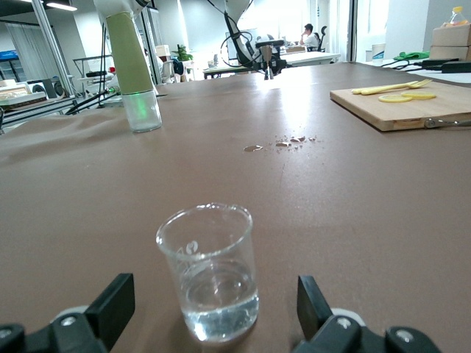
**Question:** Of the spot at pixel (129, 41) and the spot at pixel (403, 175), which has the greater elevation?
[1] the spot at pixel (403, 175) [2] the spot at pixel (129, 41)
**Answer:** 2

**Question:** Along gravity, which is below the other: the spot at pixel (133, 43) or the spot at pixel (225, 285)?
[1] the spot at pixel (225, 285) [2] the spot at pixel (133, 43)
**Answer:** 1

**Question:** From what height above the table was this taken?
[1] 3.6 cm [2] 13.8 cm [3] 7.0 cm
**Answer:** 2

